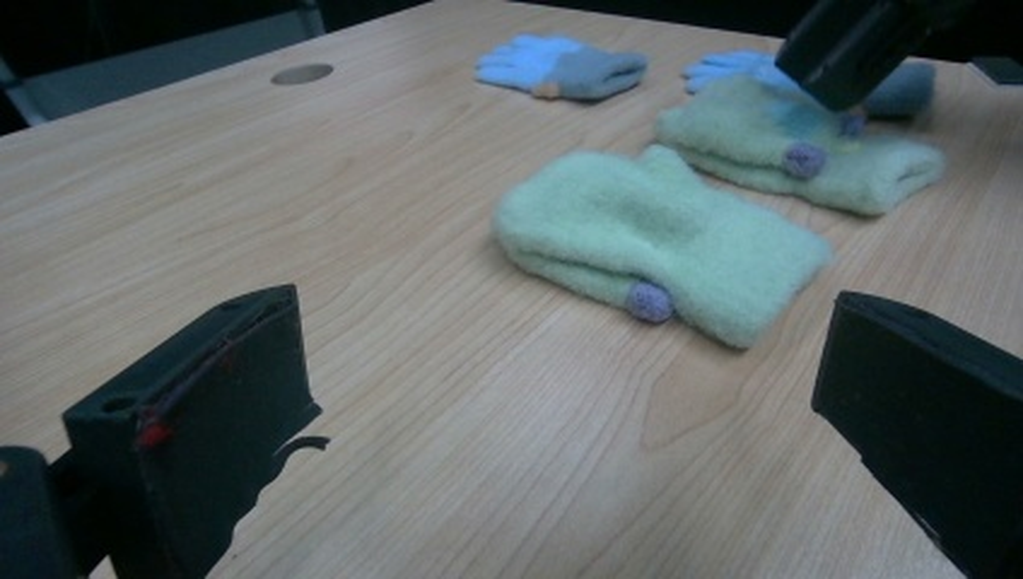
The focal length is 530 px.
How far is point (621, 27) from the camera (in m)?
0.452
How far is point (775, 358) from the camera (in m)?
0.167
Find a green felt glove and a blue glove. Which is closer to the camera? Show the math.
Green felt glove: at (616, 225), depth ≈ 19.3 cm
Blue glove: at (551, 66), depth ≈ 35.8 cm
Depths: 19.3 < 35.8
Answer: green felt glove
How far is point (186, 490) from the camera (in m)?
0.062
